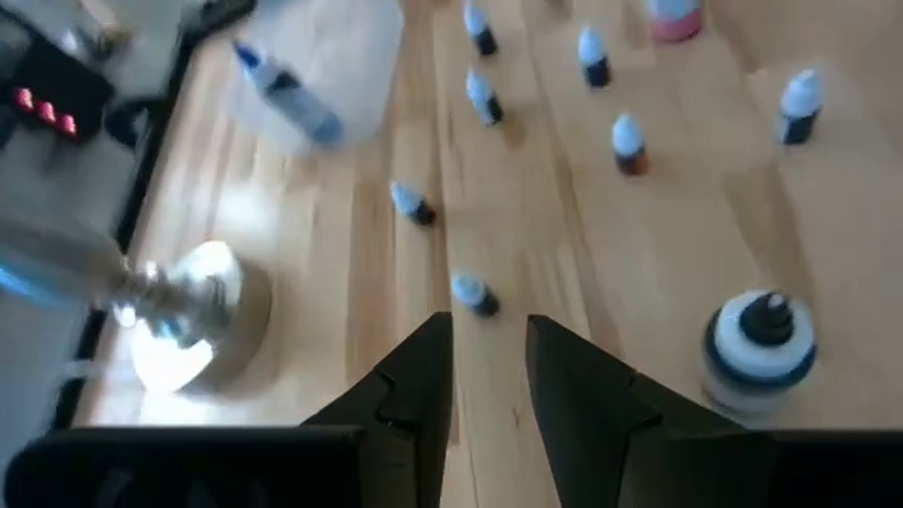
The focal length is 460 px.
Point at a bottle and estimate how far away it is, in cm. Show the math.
Pixel: (289, 98)
Opposite edges: (273, 106), (298, 79)
Size in the image = sqrt((298 - 273)**2 + (106 - 79)**2) = 37 px
Physical size ~ 3.6 cm
Depth = focal length * physical size / size in the image = 460 * 3.6 / 37 = 44.8 cm
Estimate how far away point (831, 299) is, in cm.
23.4
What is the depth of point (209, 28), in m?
0.71
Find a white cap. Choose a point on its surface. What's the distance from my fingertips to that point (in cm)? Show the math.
Where the fingertips would meet: at (497, 338), depth ~ 11.0 cm
White cap: at (800, 100), depth ~ 24.8 cm
Forward = object depth - fingertip depth = 24.8 - 11.0 = 13.8 cm
Right of the fingertips ~ 18.0 cm
Down from the fingertips ~ -10.6 cm
Straight-line distance = sqrt(forward**2 + right**2 + down**2) = sqrt(13.8**2 + 18.0**2 + (-10.6)**2) = 25.0 cm
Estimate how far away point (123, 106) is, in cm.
62.2
